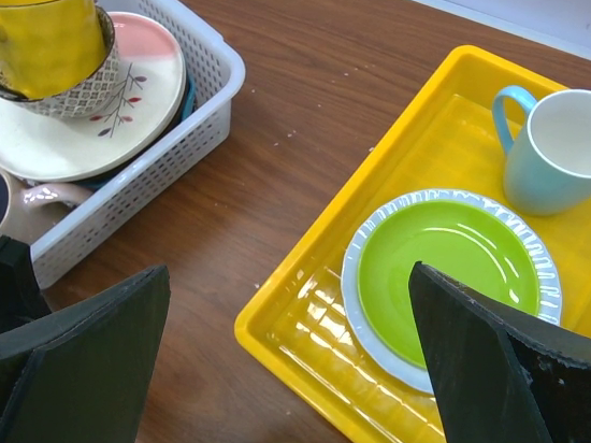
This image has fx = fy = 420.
Operator: In a straight line, how far is the yellow mug at (37, 17) from the fingertips?
Robot: 293 millimetres
Operator: How much do the fingers need to go left or right to get in line with the yellow tray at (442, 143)?
Robot: right: 163 millimetres
Operator: How far is the small patterned bowl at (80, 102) laterally from where the fingertips are?
Robot: left: 180 millimetres
Operator: I need the distance from the fingertips to the blue mug at (568, 151).
Robot: 344 millimetres
Operator: How far past the fingertips, in the pointing direction, is the small patterned bowl?
Robot: 225 millimetres
